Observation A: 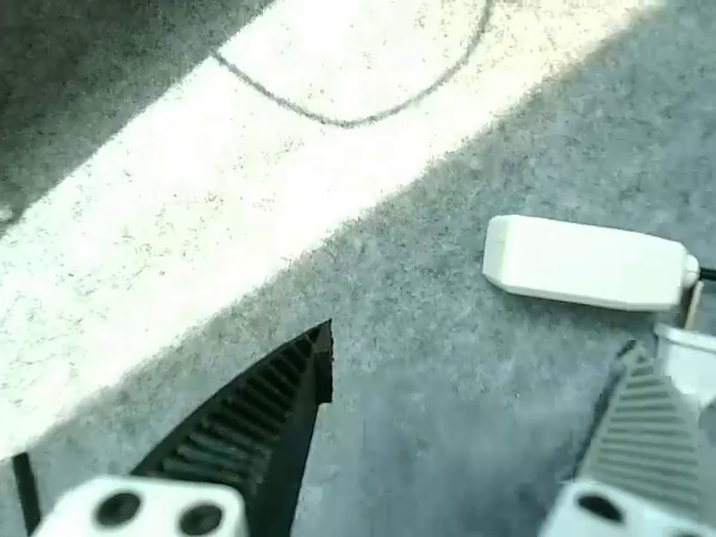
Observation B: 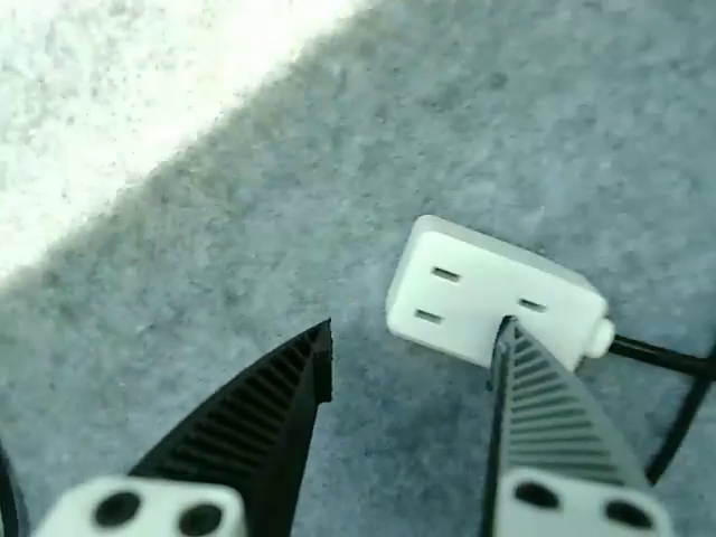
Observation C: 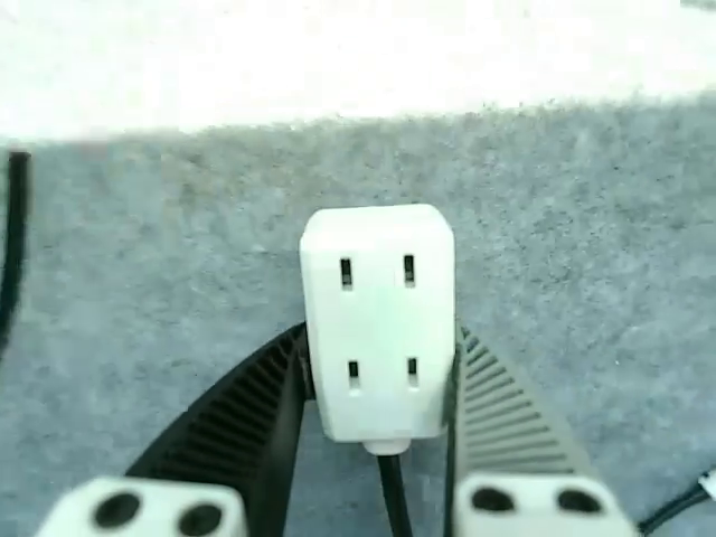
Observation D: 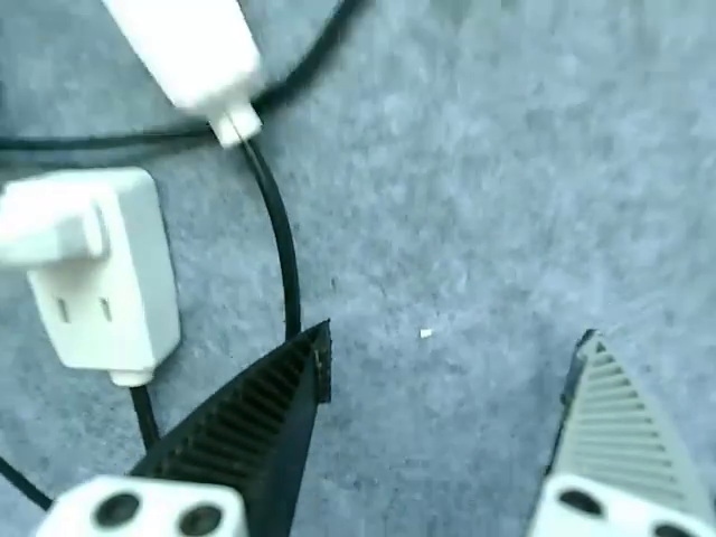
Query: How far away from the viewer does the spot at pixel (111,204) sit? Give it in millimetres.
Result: 115 millimeters
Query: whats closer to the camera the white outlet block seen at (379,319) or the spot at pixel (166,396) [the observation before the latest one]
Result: The white outlet block seen at (379,319)
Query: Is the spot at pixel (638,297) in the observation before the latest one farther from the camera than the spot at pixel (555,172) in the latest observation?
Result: Yes
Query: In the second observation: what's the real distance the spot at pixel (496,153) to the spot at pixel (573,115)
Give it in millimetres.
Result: 20 millimeters
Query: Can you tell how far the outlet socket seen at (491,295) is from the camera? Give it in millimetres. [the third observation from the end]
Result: 129 millimeters
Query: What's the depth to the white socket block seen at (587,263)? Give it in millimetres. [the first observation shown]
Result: 134 millimeters
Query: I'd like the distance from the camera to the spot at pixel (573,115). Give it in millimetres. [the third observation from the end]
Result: 123 millimeters
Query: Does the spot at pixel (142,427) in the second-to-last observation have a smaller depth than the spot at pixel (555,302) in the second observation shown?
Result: No
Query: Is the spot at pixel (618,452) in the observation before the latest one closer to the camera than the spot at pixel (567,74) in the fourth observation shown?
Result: No
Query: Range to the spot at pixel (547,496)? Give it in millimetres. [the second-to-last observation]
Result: 75 millimeters
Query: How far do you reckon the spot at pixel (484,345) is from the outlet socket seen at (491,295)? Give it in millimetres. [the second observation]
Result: 14 millimeters
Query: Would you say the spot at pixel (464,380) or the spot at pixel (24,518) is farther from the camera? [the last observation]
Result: The spot at pixel (24,518)
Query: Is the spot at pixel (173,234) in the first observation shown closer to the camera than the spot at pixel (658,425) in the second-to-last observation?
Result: No
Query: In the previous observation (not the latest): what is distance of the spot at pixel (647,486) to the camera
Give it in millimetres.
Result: 165 millimeters
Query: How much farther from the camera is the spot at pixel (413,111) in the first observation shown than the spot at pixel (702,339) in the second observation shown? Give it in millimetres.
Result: 35 millimeters
